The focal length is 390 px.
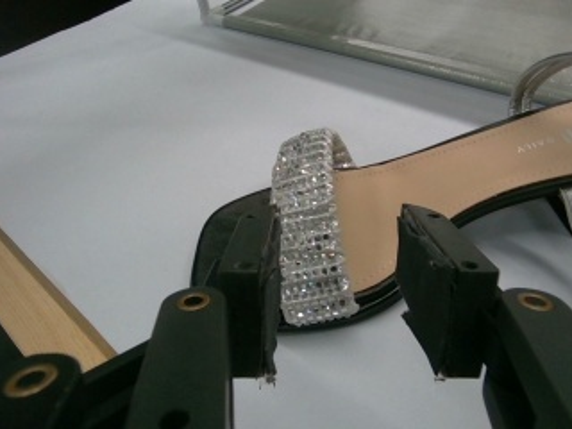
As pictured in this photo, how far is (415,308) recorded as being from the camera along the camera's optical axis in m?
0.088

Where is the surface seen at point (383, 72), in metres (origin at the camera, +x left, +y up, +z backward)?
(-0.080, 0.117, -0.315)

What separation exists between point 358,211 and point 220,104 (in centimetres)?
17.5

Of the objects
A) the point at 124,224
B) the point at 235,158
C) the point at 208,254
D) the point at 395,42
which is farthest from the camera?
the point at 395,42

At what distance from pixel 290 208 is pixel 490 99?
0.195m

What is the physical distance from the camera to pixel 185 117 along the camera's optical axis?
12.37 inches

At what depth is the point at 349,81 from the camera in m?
0.313

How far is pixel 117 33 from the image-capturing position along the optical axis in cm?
45.3

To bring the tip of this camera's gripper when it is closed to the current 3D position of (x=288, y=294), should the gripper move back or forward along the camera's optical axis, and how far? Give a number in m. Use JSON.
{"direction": "forward", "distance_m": 0.047}

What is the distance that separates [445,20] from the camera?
0.355 meters

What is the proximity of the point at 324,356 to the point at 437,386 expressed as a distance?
48 mm

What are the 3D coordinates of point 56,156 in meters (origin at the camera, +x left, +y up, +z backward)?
(0.175, 0.044, -0.305)

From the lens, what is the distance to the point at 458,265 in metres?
0.072

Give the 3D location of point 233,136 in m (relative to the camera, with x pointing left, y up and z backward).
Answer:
(0.038, 0.057, -0.287)

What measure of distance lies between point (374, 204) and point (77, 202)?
195mm

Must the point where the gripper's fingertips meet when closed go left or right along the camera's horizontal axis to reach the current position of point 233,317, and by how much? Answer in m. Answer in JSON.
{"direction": "left", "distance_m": 0.025}

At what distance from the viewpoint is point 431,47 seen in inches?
12.83

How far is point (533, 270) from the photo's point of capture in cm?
18.0

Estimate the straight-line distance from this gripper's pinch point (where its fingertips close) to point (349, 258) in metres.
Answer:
0.071

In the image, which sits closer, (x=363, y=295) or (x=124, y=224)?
(x=363, y=295)

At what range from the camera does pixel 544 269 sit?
0.589 ft

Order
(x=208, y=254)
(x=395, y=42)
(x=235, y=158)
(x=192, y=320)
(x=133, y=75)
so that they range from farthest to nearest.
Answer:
1. (x=133, y=75)
2. (x=395, y=42)
3. (x=235, y=158)
4. (x=208, y=254)
5. (x=192, y=320)

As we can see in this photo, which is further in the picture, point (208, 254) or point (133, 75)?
point (133, 75)

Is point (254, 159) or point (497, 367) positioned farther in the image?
point (254, 159)

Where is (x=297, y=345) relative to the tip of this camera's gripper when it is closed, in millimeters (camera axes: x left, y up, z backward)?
(10, -53, -63)

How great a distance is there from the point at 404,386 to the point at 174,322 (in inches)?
4.92

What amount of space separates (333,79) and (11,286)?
0.266m
